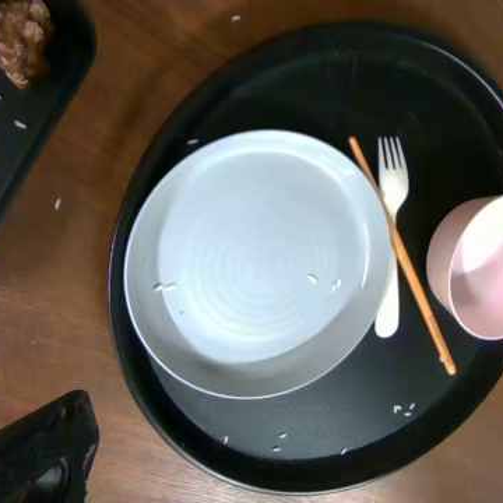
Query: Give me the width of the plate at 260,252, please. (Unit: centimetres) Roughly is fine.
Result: 19 cm
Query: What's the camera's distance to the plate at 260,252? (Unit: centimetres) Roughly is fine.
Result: 32 cm
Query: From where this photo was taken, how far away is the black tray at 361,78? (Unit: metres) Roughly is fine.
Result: 0.32 m
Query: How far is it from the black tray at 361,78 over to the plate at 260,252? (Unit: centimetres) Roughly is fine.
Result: 14 cm
